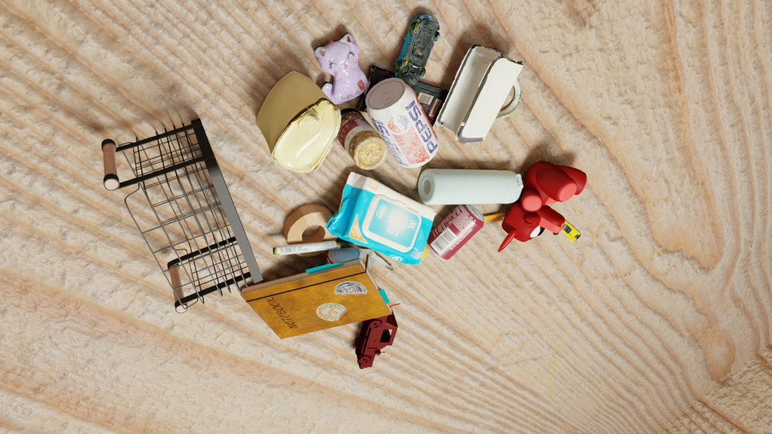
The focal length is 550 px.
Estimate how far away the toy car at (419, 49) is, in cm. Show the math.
Edge pixels: (430, 15), (405, 82)
True size across the line of sight ≈ 11.0 cm
Size in the image = √((430 − 405)² + (82 − 15)²) = 72 px
Depth = focal length × true size ÷ size in the image = 550 × 11.0 ÷ 72 = 84.0 cm
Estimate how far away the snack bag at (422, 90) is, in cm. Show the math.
Edge pixels: (368, 75), (445, 100)
True size across the line of sight ≈ 13.2 cm
Size in the image = √((445 − 368)² + (100 − 75)²) = 81 px
Depth = focal length × true size ÷ size in the image = 550 × 13.2 ÷ 81 = 89.6 cm
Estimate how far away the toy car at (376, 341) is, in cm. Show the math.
Edge pixels: (370, 319), (370, 367)
True size across the line of sight ≈ 10.0 cm
Size in the image = 367 − 319 = 48 px
Depth = focal length × true size ÷ size in the image = 550 × 10.0 ÷ 48 = 114.6 cm
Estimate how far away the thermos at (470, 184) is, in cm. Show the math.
Edge pixels: (417, 186), (523, 186)
True size across the line of sight ≈ 20.0 cm
Size in the image = 523 − 417 = 106 px
Depth = focal length × true size ÷ size in the image = 550 × 20.0 ÷ 106 = 103.8 cm
